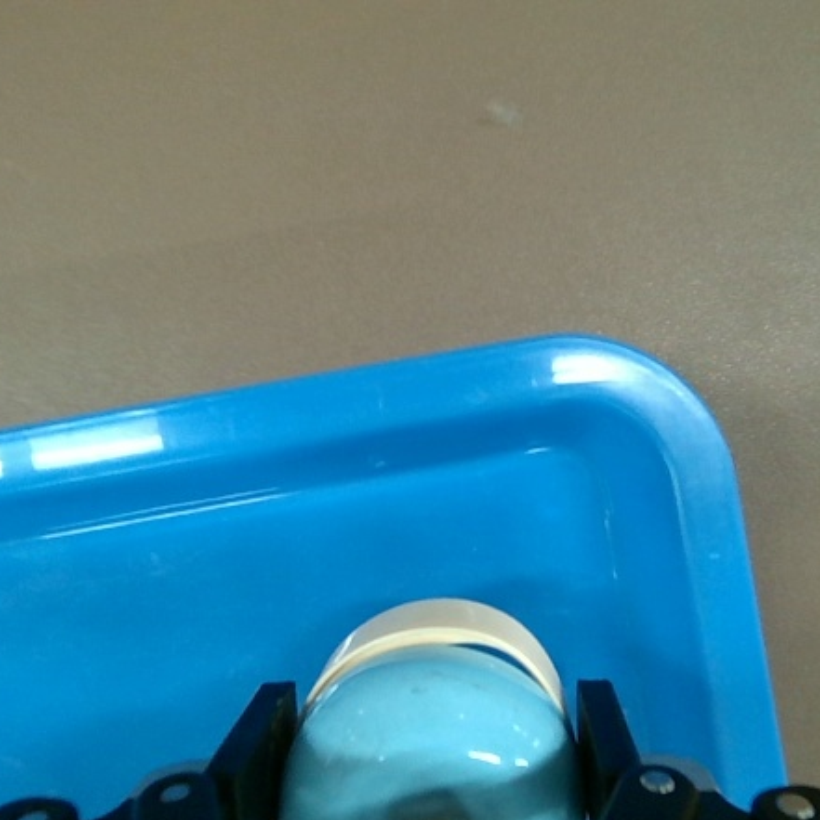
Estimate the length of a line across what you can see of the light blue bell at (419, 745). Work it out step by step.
Actual size ≈ 5.3 cm
Opposite edges: (292, 745), (573, 745)
Apparent size = 573 − 292 = 281 px
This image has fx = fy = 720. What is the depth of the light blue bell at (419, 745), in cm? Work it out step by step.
Distance = focal length × actual size / apparent size = 720 × 5.3 / 281 = 13.6 cm
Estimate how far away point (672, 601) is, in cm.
16.4
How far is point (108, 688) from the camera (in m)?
0.18
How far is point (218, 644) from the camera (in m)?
0.18
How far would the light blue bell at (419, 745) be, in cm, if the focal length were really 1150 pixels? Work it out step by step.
Distance = focal length × actual size / apparent size = 1150 × 5.3 / 281 = 21.7 cm
